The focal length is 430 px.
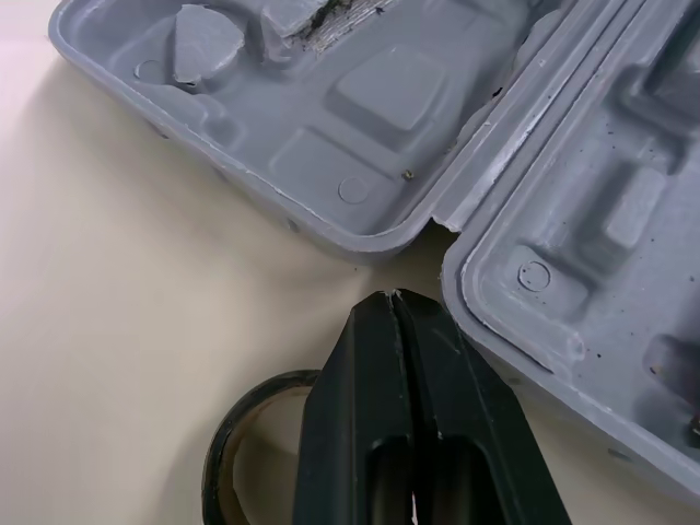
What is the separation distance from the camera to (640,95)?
11.1cm

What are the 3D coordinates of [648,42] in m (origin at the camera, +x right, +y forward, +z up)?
(0.077, 0.113, 0.058)

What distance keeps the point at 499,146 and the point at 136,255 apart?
0.092 metres

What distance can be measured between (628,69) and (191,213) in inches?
4.68

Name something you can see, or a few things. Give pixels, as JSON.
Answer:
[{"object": "dark ring-shaped tape roll", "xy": [225, 459]}]

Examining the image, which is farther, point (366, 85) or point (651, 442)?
point (366, 85)

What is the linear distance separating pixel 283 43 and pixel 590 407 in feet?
0.388

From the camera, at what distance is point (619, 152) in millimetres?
108

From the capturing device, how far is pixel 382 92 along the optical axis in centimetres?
12.0

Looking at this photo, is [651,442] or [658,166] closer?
[651,442]

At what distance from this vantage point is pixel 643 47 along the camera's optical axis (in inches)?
4.41

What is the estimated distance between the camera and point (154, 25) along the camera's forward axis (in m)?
0.131

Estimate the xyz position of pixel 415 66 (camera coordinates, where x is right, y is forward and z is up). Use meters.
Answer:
(0.017, 0.124, 0.056)

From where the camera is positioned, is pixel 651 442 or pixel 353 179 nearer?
pixel 651 442

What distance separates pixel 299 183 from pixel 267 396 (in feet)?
0.171

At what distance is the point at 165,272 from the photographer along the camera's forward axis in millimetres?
107

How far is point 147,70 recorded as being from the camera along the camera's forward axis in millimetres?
124

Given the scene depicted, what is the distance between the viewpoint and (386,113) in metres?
0.117
